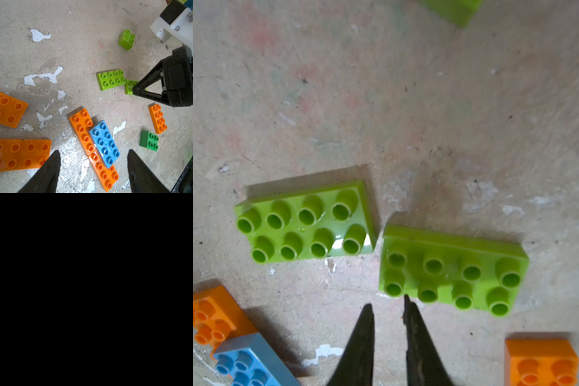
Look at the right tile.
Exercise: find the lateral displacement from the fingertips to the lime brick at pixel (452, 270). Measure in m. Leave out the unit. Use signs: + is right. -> 0.028
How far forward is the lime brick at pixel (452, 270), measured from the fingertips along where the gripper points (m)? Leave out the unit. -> 0.010
